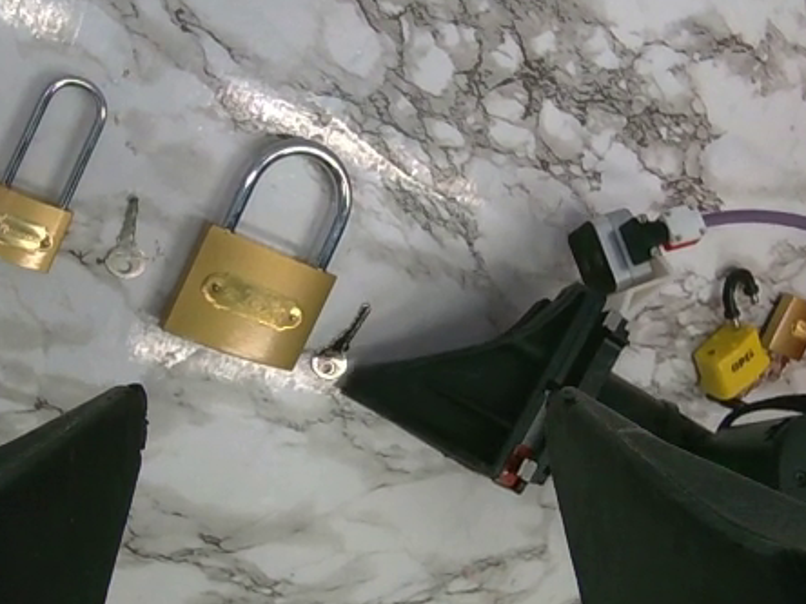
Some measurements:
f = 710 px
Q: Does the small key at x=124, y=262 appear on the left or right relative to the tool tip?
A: left
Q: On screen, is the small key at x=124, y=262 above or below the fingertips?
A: above
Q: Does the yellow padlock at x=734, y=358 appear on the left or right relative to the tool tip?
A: right
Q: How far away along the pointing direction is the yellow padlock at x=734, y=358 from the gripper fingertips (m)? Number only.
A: 0.21
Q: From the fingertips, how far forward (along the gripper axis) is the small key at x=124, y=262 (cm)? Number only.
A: 12
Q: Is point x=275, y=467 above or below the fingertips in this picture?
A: below
